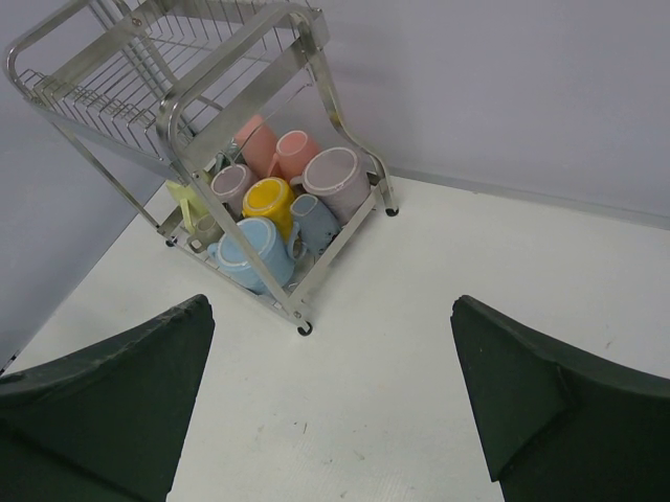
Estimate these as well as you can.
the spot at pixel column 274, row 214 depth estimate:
63.9 cm.
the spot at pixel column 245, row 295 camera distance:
72.2 cm.
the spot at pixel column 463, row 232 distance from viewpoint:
67.0 cm.
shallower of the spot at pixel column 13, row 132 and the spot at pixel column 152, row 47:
The spot at pixel column 152, row 47.
